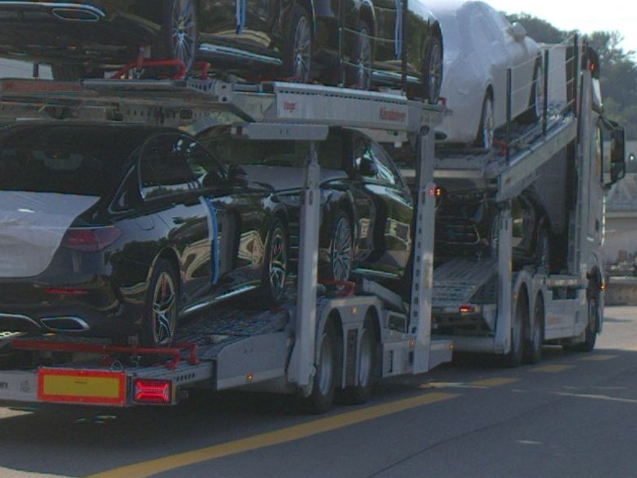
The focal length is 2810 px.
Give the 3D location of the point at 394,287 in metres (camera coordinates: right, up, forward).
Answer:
(0.62, -0.39, 23.23)

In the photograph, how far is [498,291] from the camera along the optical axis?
27.8 metres

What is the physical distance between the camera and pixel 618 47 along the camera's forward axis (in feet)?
113

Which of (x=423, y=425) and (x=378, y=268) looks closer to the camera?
(x=423, y=425)

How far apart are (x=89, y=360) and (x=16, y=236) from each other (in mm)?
2121

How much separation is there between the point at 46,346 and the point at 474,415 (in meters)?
3.98

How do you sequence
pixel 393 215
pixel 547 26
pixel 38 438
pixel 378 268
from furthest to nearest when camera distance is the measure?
pixel 547 26
pixel 393 215
pixel 378 268
pixel 38 438

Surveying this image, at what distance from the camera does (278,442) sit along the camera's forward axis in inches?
714

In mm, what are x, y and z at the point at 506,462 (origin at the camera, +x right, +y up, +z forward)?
(1142, -1357, 17319)

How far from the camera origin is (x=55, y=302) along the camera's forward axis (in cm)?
1685

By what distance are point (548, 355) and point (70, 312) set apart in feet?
40.2

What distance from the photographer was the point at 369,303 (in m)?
21.5

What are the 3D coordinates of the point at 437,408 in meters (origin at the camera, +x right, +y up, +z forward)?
(0.93, -1.32, 22.22)

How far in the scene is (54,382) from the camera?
16.6 meters

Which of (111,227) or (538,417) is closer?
(111,227)

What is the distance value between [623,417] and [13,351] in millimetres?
5368

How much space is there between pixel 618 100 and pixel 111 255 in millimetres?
17721

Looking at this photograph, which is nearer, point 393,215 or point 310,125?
point 310,125

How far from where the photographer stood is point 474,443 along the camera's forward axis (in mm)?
18878

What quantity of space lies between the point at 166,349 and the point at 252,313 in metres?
3.22

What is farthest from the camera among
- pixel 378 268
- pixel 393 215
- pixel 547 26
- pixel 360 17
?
pixel 547 26

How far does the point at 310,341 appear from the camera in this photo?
20.3 m

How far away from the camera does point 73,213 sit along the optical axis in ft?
55.9
